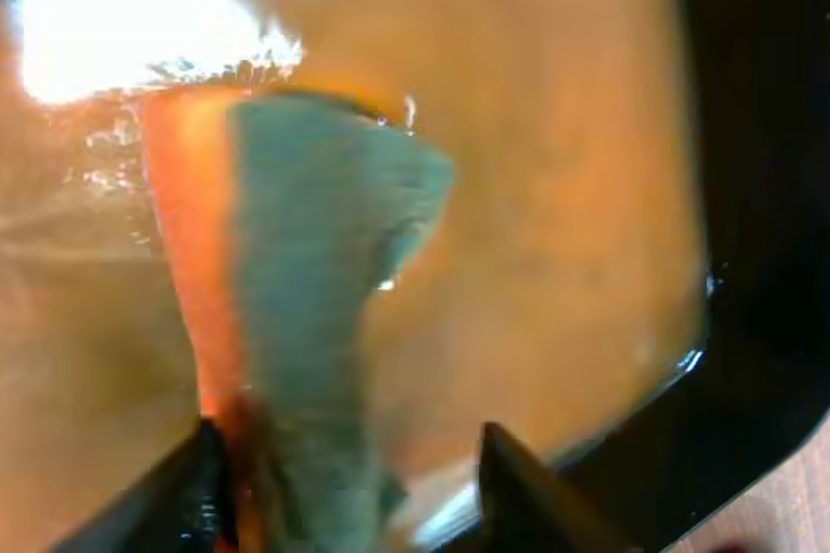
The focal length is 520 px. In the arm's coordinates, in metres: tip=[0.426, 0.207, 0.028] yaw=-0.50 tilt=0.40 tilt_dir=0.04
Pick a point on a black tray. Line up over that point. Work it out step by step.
Black tray: at (773, 300)
Going straight down, the gripper lands at: (304, 377)
Error right in the image ~ 0.135 m
Error up in the image ~ 0.012 m
Image right, in the arm's axes = (cos(yaw), sin(yaw)) = (cos(-0.50), sin(-0.50)) = (0.878, -0.479)
Image up, in the arm's axes = (-sin(yaw), cos(yaw)) = (0.479, 0.878)
Move = error right * image right + error up * image up = 0.135 * (0.878, -0.479) + 0.012 * (0.479, 0.878) = (0.124, -0.054) m
Target = tip + move = (0.426, 0.207) + (0.124, -0.054) = (0.550, 0.153) m
Distance to move = sqrt(0.124**2 + (-0.054)**2) = 0.135 m
Lined up to begin with (within 0.02 m)? 0.135 >= 0.02, so no
